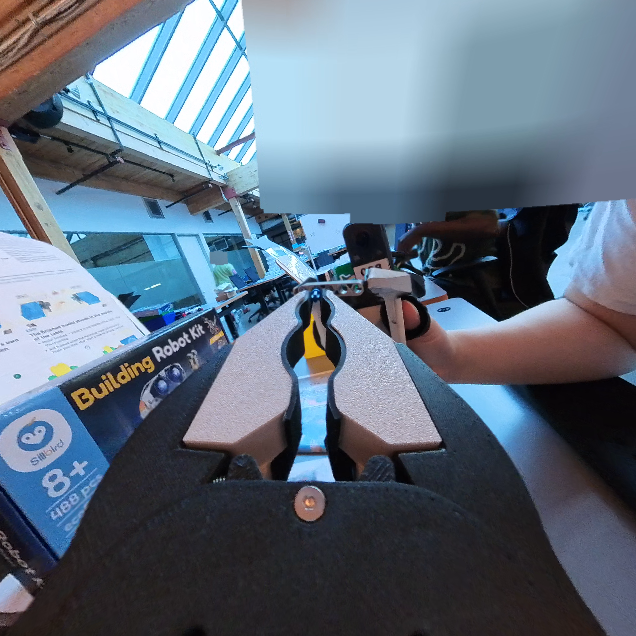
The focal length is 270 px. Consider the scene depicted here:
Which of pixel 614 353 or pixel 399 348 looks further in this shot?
pixel 614 353

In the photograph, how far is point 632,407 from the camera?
258mm

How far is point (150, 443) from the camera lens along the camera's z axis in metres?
0.065

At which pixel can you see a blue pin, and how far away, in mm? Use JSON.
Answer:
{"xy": [315, 294], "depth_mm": 135}

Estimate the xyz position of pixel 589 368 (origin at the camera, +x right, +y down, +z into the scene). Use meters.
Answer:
(0.301, 0.056, 0.296)

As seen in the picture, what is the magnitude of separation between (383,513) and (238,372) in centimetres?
5.5

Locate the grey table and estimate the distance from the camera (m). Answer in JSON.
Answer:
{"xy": [568, 516], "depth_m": 0.213}

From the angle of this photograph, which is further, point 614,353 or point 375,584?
point 614,353

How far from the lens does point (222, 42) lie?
4.389m

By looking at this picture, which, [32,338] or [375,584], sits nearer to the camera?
[375,584]

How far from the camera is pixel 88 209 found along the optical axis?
4.373 metres

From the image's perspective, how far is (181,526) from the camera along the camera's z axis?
0.047m

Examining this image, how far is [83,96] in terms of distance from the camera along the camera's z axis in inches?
127.45

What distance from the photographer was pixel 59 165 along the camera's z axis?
4.009 m

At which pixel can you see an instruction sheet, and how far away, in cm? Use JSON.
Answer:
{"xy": [44, 309], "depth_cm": 36.9}

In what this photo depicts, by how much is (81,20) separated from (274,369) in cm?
321.1

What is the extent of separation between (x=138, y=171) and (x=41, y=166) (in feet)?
4.692

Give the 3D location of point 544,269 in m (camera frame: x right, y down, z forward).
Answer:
(0.957, -0.205, 1.130)

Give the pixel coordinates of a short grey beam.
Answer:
(339, 287)

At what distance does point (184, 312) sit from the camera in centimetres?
274.7

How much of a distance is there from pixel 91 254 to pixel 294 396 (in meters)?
5.744
